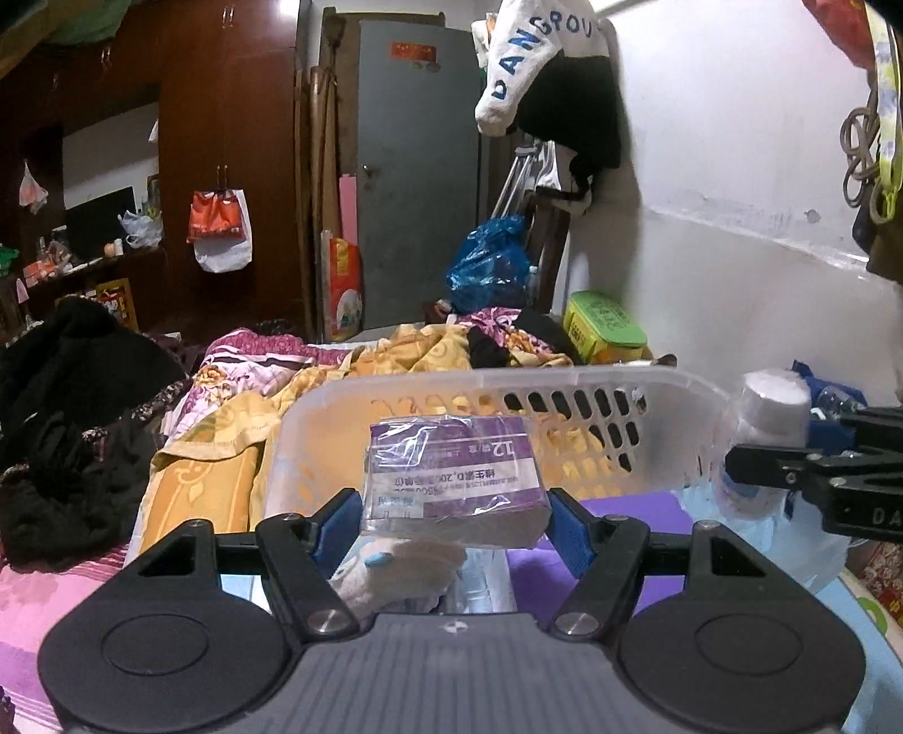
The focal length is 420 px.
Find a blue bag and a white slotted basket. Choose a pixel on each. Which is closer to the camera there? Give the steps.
Blue bag: pixel (490, 269), depth ≈ 146.5 cm
White slotted basket: pixel (616, 429), depth ≈ 28.8 cm
Comparison: 28.8 < 146.5
Answer: white slotted basket
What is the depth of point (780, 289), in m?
0.65
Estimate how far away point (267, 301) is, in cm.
213.3
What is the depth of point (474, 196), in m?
2.44
